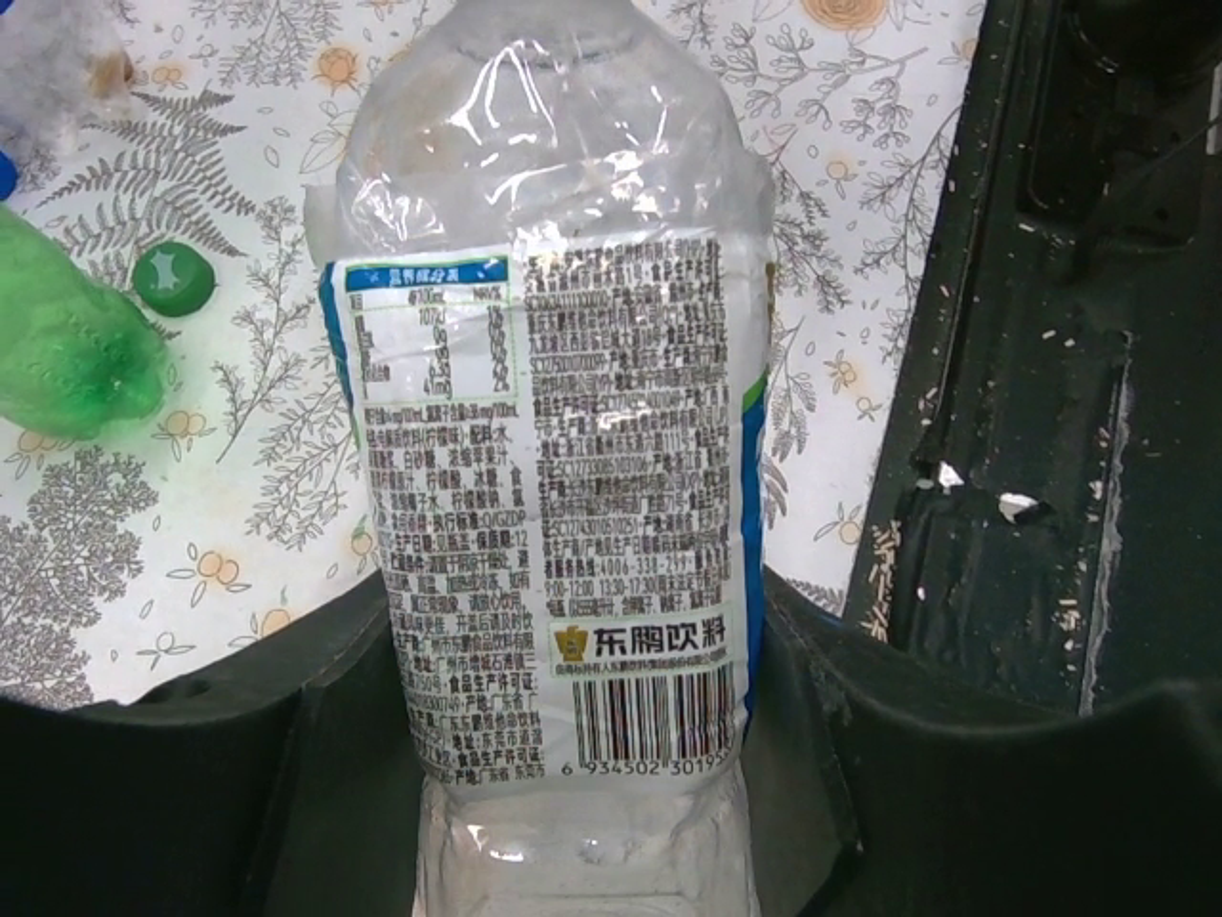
Depth-wise, of the green bottle near (83, 358) and the green cap near (172, 277), the nearer is the green bottle.
The real-world width of the green cap near (172, 277) is close to 1.2 inches.
